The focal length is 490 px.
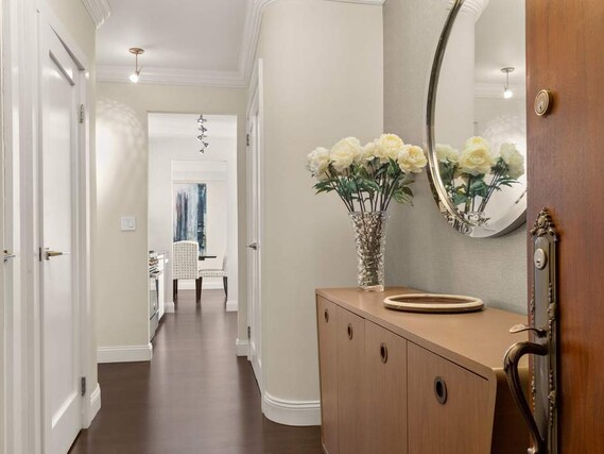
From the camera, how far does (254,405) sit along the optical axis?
2.99m

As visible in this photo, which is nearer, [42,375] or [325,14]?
[42,375]

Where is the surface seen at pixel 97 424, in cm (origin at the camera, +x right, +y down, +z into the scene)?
(-115, 111, 272)

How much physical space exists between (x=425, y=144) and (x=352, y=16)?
1057mm

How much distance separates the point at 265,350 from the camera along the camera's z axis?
279 cm

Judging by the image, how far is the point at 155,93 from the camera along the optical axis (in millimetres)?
4227

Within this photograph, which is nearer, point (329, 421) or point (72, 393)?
point (329, 421)

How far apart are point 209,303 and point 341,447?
5.68 metres

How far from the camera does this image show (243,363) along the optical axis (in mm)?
4002

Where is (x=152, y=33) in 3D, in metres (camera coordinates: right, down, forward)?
(-1.08, -1.39, 3.50)

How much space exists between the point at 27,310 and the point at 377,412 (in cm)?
135

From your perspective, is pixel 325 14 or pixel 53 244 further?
pixel 325 14

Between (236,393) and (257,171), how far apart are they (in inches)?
59.5

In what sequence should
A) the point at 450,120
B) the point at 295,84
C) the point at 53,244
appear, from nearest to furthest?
the point at 450,120, the point at 53,244, the point at 295,84

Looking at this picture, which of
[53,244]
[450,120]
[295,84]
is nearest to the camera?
[450,120]

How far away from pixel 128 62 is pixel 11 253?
280 cm

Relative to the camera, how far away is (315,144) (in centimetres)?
267

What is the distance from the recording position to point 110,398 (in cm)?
319

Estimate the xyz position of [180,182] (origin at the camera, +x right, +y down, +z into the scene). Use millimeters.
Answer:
(-2315, -853, 9309)

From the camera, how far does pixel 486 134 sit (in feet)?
5.24

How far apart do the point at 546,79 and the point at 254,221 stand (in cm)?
322

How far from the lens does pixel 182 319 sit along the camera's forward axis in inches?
236

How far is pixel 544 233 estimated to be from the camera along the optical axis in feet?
1.87
